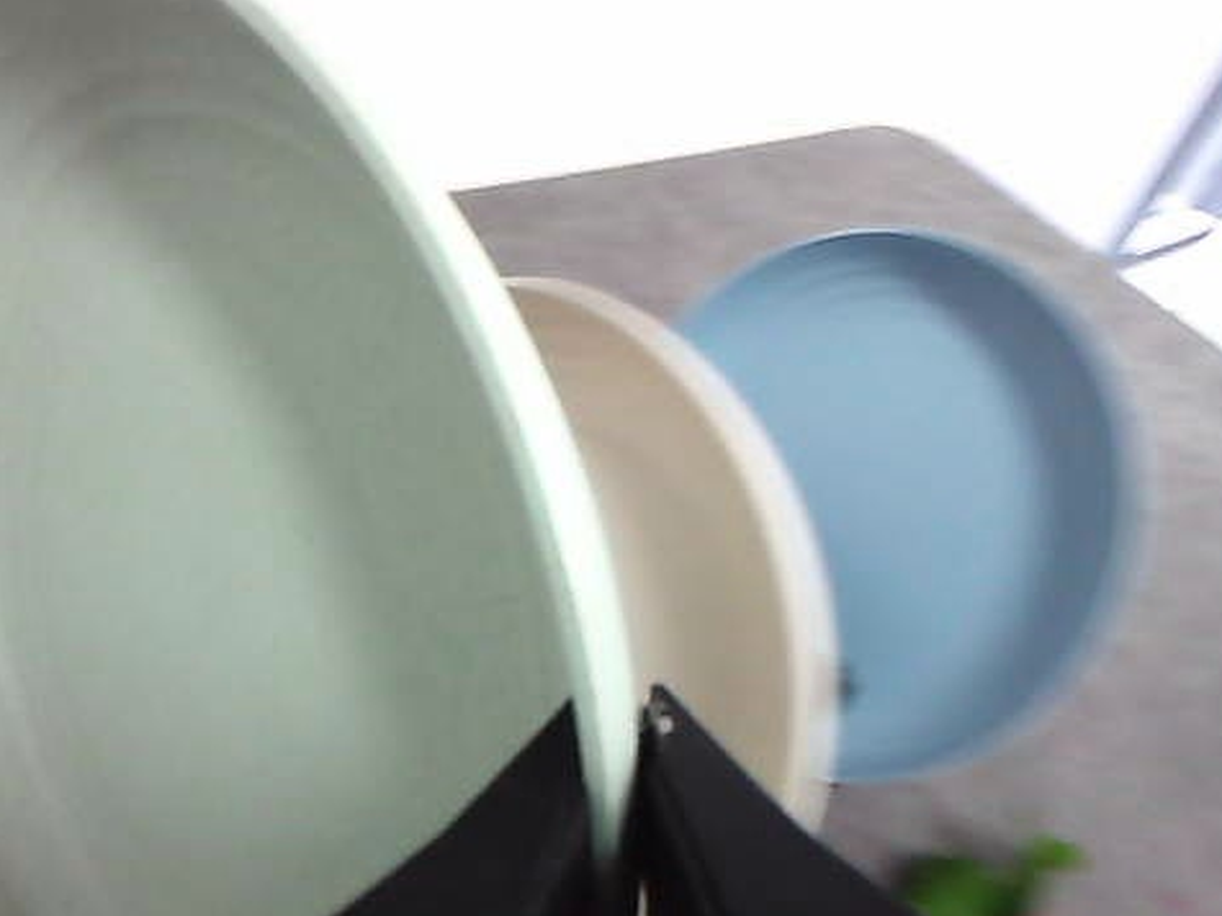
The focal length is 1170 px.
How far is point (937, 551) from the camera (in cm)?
43.1
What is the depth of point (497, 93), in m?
0.701
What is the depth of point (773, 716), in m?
0.276
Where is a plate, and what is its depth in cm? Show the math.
Position in the image: (942, 412)
Opposite edges: (855, 233), (1025, 721)
Apparent span = √((1025 - 855)² + (721 - 233)²) = 517 px
Real span ≈ 18.4 cm
Depth = focal length × real span / apparent span = 1170 × 18.4 / 517 = 41.6 cm
